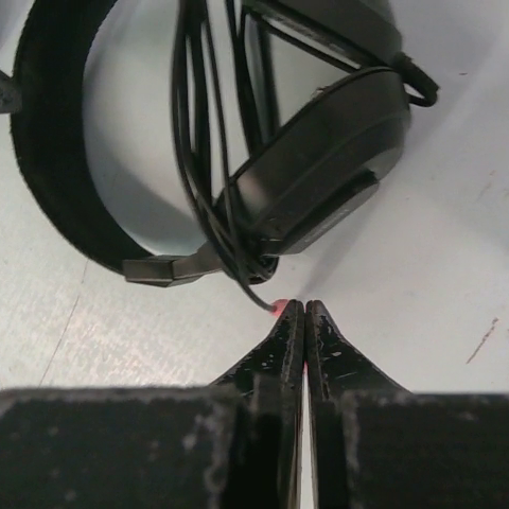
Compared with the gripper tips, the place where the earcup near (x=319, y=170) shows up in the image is higher.
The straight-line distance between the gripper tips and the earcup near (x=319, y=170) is 5 centimeters.
